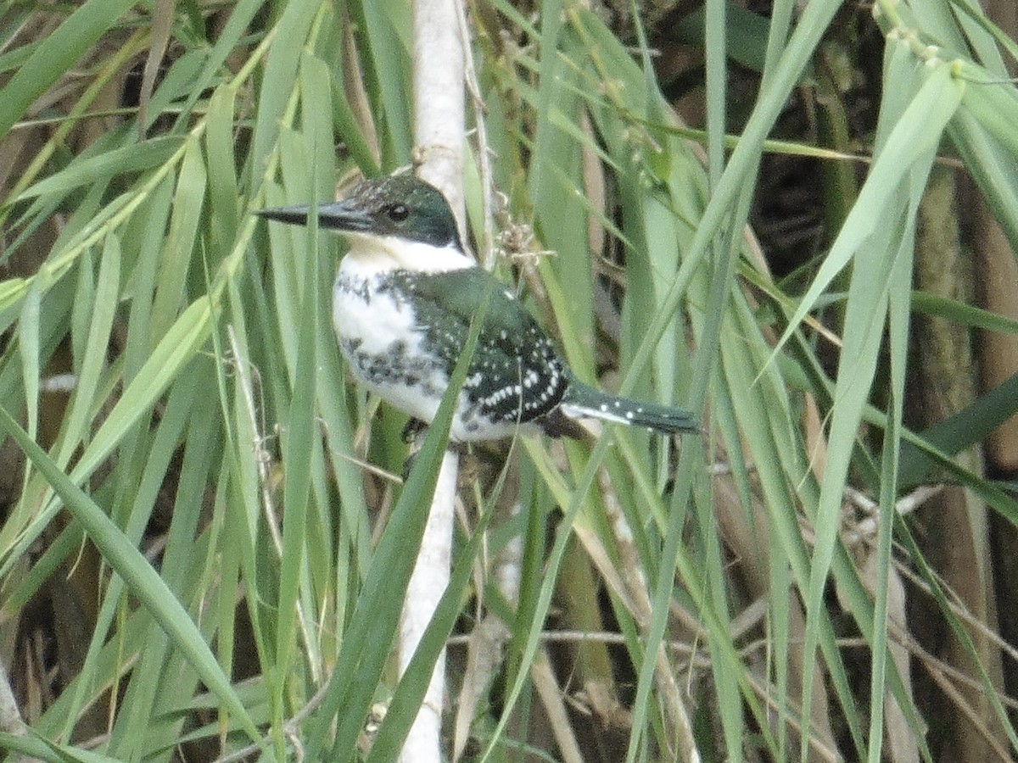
grip width for the green kingfisher	6.0 cm
the green kingfisher camera range	86.4 cm
